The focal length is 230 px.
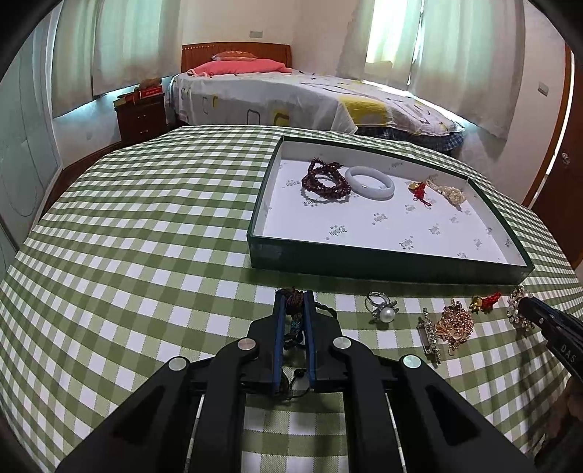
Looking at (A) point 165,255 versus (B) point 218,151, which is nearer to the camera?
(A) point 165,255

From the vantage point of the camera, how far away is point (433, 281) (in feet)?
0.558

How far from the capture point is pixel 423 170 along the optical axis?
306mm

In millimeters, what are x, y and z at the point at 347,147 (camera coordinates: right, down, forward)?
(80, -129, 300)

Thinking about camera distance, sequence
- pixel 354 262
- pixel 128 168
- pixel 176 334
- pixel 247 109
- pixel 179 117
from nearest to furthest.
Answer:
pixel 176 334 → pixel 354 262 → pixel 128 168 → pixel 247 109 → pixel 179 117

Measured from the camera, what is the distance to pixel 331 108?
52.9 centimetres

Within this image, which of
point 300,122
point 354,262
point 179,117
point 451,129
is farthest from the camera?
point 179,117

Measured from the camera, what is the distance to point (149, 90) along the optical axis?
135.3 cm

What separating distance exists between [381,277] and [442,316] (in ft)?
0.216

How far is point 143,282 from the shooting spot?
0.150m

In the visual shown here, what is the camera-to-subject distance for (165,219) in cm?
20.5

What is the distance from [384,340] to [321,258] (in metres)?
0.074

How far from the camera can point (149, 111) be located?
4.701ft

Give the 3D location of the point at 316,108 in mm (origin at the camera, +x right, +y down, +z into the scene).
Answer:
(70, -365, 563)

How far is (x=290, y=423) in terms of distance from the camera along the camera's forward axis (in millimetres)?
93

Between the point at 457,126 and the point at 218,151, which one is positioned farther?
the point at 457,126

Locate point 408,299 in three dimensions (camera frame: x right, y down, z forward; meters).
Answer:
(0.094, 0.050, 0.160)

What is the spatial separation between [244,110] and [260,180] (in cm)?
73.9

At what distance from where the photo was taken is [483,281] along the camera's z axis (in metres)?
0.168

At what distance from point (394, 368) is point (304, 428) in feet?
0.242

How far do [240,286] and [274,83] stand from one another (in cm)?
75.4

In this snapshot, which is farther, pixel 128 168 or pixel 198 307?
pixel 128 168

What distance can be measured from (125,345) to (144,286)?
2.02 inches
